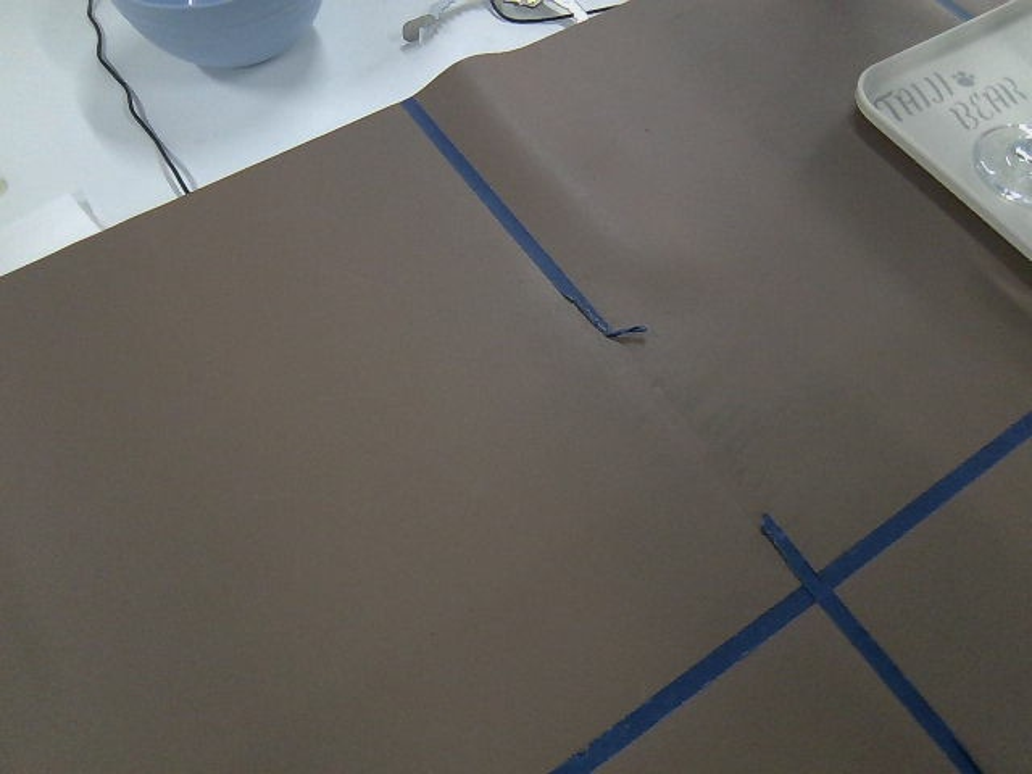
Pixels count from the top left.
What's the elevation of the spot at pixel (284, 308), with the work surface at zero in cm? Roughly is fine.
Around 0 centimetres.

